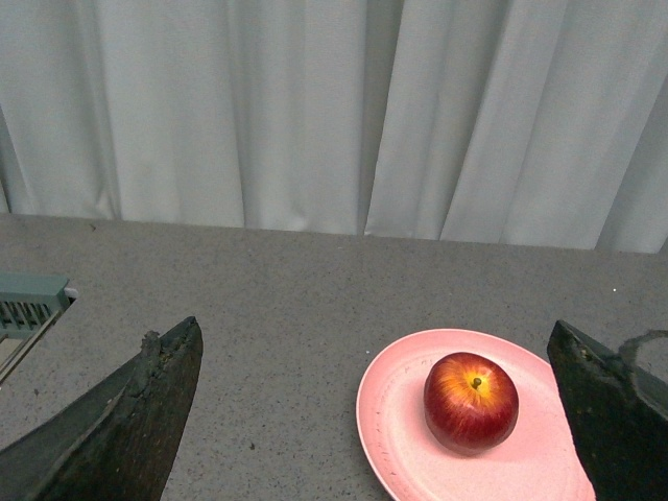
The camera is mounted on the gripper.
Estimate the camera's range to the apple at column 470, row 401.
A. 18 centimeters
B. 34 centimeters
B
The apple at column 470, row 401 to point column 212, row 447, how far?
A. 33 centimeters
B. 23 centimeters
C. 48 centimeters
B
i need the depth for point column 664, row 318
A. 57 centimeters
B. 111 centimeters
A
Report the depth value at point column 646, row 223.
A. 69 centimeters
B. 35 centimeters
A
Camera distance of point column 212, row 447?
A. 23 centimeters
B. 37 centimeters
B
